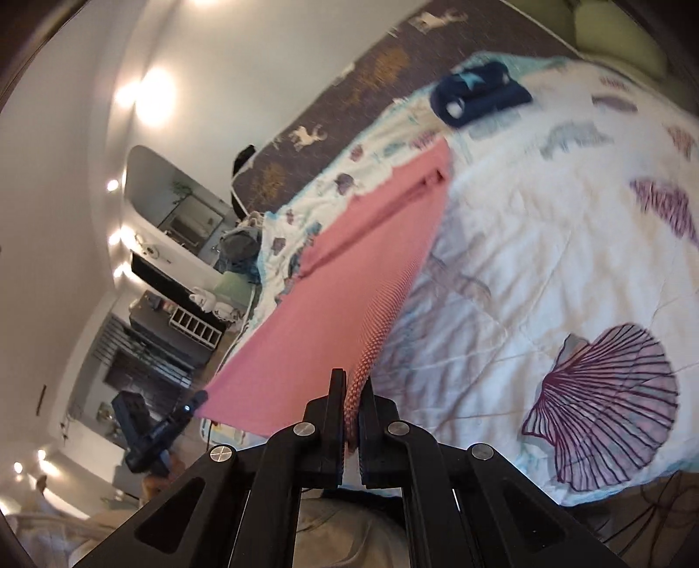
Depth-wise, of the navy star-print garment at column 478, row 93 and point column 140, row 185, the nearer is the navy star-print garment at column 478, row 93.
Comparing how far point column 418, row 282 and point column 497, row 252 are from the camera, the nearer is point column 497, row 252.
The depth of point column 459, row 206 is 28.6cm.
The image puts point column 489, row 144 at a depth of 30.5cm.
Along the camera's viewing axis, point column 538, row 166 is 21.3cm out.
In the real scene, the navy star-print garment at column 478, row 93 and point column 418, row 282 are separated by 44.1cm, point to point.
